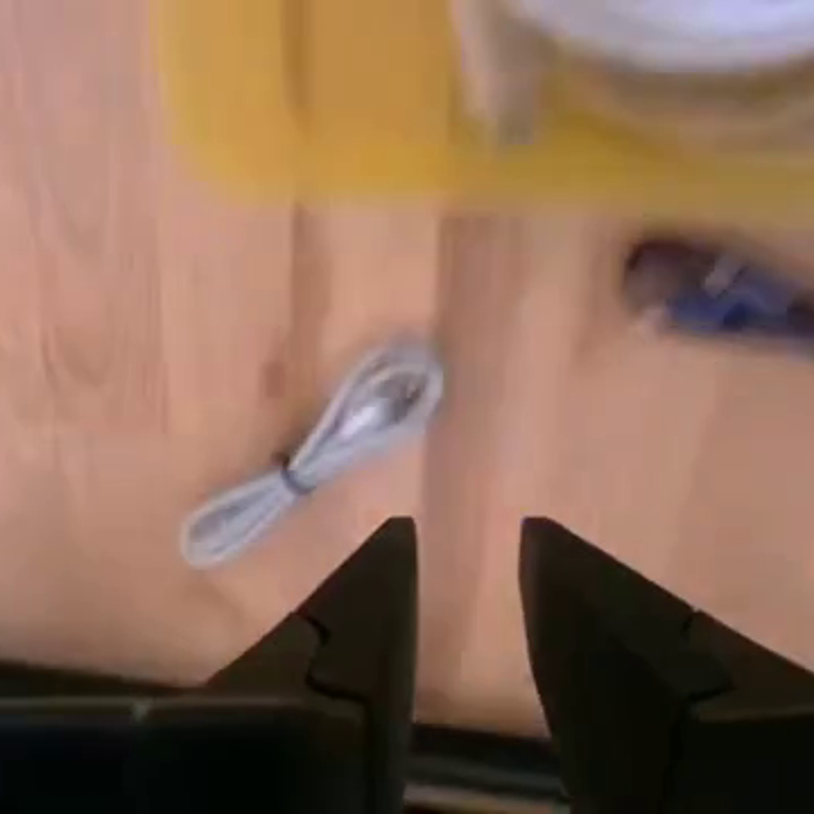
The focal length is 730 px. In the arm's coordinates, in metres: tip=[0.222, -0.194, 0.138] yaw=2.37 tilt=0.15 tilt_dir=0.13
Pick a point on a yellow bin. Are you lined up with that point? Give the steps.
Yellow bin: at (310, 82)
Where the gripper would land: (469, 273)
Gap right in the picture ≈ -0.047 m
Gap up in the picture ≈ 0.057 m
Picture right, in the arm's axes = (cos(yaw), sin(yaw)) = (cos(2.37), sin(2.37)) = (-0.717, 0.697)
Picture up, in the arm's axes = (-sin(yaw), cos(yaw)) = (-0.697, -0.717)
Move = gap right × picture right + gap up × picture up = -0.047 × (-0.717, 0.697) + 0.057 × (-0.697, -0.717) = (-0.006, -0.074) m
New position = tip + move = (0.222, -0.194) + (-0.006, -0.074) = (0.216, -0.268) m
Length of the move = √((-0.006)² + (-0.074)²) = 0.074 m
Lined up (within 0.02 m)? 0.074 ≥ 0.02, so no
